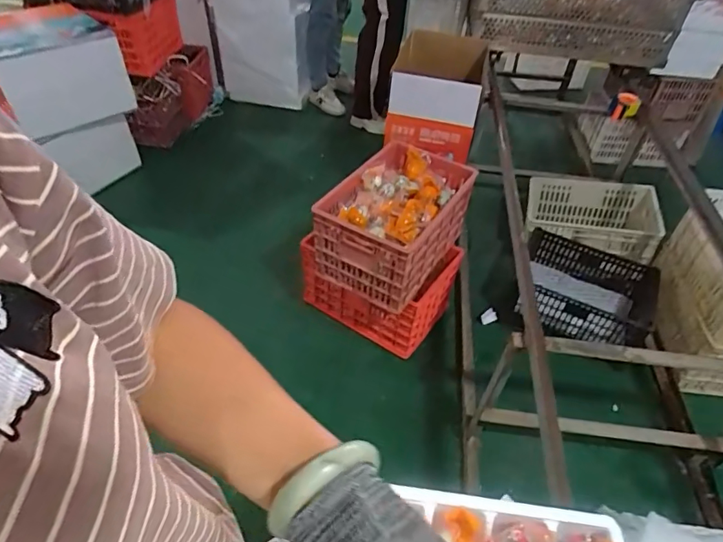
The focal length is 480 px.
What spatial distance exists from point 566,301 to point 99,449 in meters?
1.627

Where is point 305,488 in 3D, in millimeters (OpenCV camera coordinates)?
(-32, 125, 276)

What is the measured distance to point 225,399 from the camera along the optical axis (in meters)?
0.315

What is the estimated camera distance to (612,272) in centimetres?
178.6

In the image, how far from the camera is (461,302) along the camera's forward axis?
1.707 meters

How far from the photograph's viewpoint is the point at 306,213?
2040mm

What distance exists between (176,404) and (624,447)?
61.78 inches

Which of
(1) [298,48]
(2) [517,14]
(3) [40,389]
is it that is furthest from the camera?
(1) [298,48]

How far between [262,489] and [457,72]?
89.96 inches

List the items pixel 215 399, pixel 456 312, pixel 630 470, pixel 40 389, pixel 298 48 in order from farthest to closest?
pixel 298 48 > pixel 456 312 > pixel 630 470 > pixel 215 399 > pixel 40 389

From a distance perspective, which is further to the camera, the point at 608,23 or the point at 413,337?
the point at 608,23

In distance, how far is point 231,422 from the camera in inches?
12.27

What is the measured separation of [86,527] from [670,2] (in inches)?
101.74

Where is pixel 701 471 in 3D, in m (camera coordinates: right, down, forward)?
(0.990, 0.586, 1.365)

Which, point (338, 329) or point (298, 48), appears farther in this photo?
point (298, 48)

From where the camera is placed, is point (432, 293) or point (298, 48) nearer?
point (432, 293)

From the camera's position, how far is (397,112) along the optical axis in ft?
5.891

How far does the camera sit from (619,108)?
1976mm

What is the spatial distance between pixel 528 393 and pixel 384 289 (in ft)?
1.931

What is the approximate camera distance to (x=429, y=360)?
5.534 ft

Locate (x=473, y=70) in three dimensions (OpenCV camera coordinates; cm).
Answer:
(50.9, -90.4, 216.5)

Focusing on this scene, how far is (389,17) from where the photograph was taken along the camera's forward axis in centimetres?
237.7

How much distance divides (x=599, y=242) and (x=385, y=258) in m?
0.998
